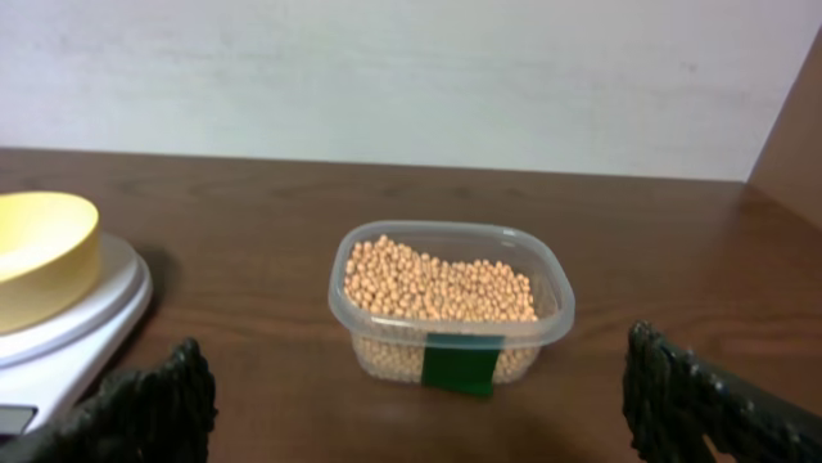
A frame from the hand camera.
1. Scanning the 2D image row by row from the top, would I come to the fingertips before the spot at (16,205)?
No.
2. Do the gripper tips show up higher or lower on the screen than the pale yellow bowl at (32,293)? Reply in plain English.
The gripper tips are lower in the picture.
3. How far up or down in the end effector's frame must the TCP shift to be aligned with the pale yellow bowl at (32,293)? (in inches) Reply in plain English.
The up/down offset of the pale yellow bowl at (32,293) from the tool axis, in the gripper frame, is 2.7 inches down.
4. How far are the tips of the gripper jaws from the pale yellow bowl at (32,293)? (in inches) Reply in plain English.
Measured at the fingertips, my distance to the pale yellow bowl is 10.9 inches.
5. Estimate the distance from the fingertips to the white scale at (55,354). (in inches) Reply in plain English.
Measured at the fingertips, my distance to the white scale is 11.3 inches.
